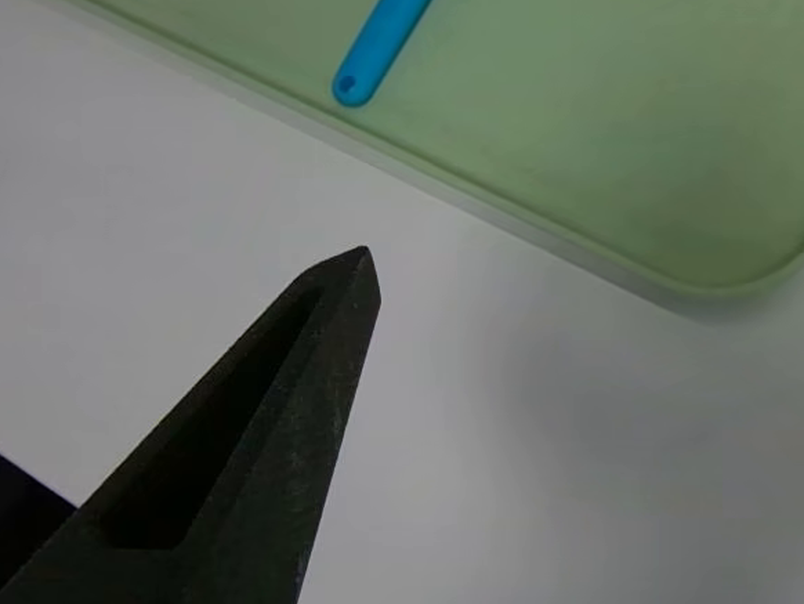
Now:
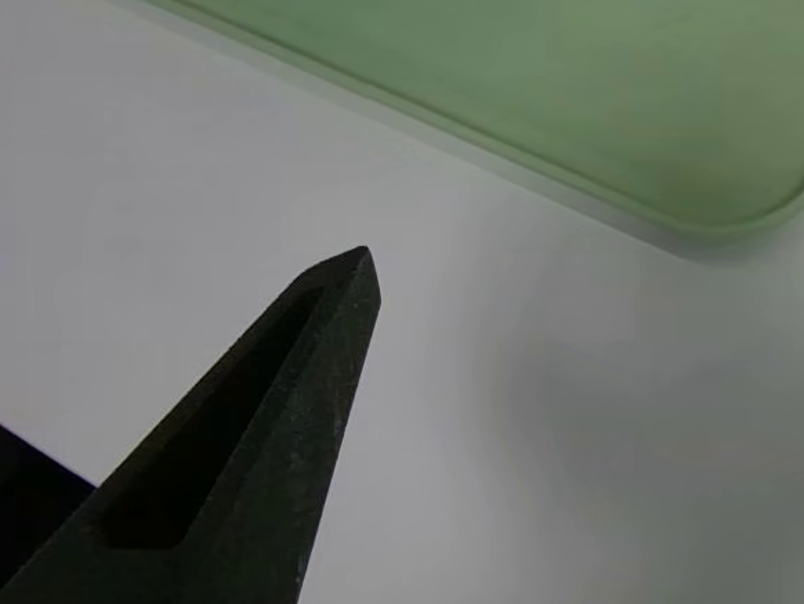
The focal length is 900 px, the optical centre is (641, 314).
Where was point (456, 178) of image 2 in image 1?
[460, 231]
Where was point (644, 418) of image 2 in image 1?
[641, 474]
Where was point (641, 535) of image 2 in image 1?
[637, 592]
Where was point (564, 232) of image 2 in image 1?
[565, 287]
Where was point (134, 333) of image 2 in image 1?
[140, 378]
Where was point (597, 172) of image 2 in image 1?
[599, 228]
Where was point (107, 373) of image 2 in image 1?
[112, 418]
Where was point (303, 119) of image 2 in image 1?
[310, 168]
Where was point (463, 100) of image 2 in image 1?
[468, 153]
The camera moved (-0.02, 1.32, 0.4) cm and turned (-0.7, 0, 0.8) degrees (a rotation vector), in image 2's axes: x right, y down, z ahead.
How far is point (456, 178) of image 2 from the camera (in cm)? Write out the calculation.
Match in image 1: (460, 231)
Lens distortion: small
Corrected for the turn = (460, 231) rotated by (0.7, 0, -0.8) degrees = (459, 222)
Disparity in y = 222 - 178 = 44 px
Pixels from centre = 222 - 314 = -92 px
Depth = (focal length * move down - pixels from centre * move ahead) / disparity = (900 * 1.32 - (-92) * 0.4) / 44 = (1188 - (-36.8)) / 44 = 1224.8 / 44 = 27.8 cm
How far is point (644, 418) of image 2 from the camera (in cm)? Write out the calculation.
Match in image 1: (641, 474)
Lens distortion: small
Corrected for the turn = (641, 474) rotated by (0.7, 0, -0.8) degrees = (643, 463)
Disparity in y = 463 - 418 = 45 px
Pixels from centre = 463 - 314 = 149 px
Depth = (focal length * move down - pixels from centre * move ahead) / disparity = (900 * 1.32 - 149 * 0.4) / 45 = (1188 - 59.6) / 45 = 1128.4 / 45 = 25.1 cm
